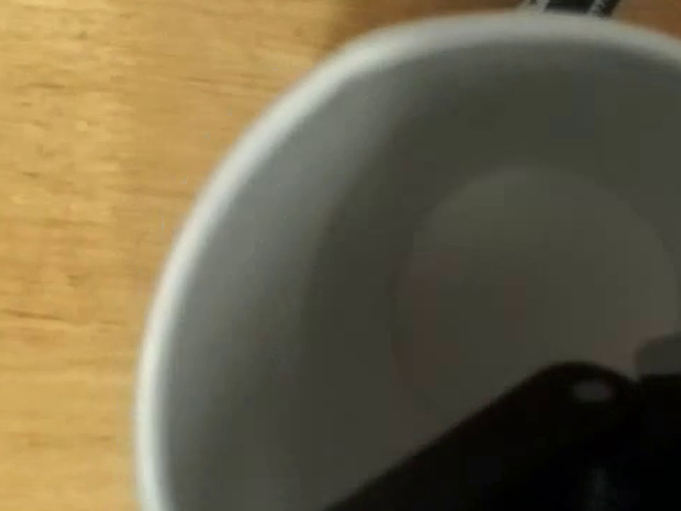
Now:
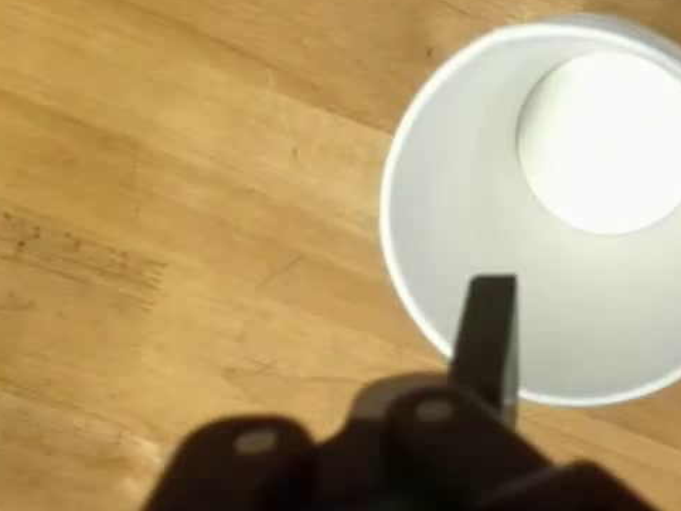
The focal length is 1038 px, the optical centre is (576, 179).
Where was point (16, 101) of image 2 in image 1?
out of view
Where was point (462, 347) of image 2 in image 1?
on the gripper
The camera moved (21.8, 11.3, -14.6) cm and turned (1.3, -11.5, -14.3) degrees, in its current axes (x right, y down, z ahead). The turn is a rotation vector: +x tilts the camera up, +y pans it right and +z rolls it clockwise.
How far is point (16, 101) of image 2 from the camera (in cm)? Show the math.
In image 1: out of view, so can't triangulate
Estimated depth: about 39.4 cm
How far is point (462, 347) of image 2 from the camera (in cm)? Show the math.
In image 1: it moves with the camera, so can't triangulate
Estimated depth: about 13.4 cm
